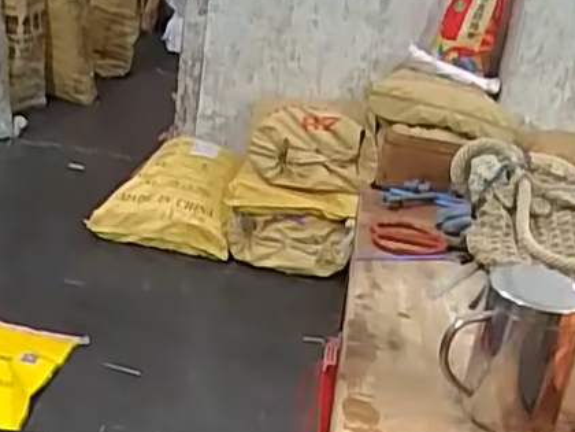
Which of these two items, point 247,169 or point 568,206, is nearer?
point 568,206

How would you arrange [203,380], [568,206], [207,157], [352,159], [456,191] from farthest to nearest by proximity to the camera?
[207,157] > [352,159] > [203,380] > [456,191] > [568,206]

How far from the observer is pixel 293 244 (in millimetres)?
2373

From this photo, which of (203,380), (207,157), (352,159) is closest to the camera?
(203,380)

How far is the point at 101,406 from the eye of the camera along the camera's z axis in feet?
5.77

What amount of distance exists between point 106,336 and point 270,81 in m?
1.24

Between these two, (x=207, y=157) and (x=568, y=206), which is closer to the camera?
(x=568, y=206)

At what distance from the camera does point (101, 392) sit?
1.81 metres

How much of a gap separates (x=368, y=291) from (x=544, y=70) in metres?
1.86

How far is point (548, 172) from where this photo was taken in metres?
1.02

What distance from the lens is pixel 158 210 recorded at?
7.902 feet

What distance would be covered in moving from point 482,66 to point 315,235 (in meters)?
0.92

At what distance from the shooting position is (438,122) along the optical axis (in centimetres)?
230.4

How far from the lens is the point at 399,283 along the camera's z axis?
0.87 metres

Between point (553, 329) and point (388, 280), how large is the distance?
0.28 m

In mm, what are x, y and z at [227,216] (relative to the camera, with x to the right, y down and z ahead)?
(-175, 0, 2353)

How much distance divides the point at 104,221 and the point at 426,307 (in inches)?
67.56

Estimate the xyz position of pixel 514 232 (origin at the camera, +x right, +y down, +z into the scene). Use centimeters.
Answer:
(26.4, 1.9, 93.3)

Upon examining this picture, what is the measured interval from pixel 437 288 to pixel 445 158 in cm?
26.8

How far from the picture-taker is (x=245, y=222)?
237.9 centimetres

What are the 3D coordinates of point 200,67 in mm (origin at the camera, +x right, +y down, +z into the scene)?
(-299, -508, 2727)

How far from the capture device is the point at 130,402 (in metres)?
1.78

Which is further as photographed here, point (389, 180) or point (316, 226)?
point (316, 226)
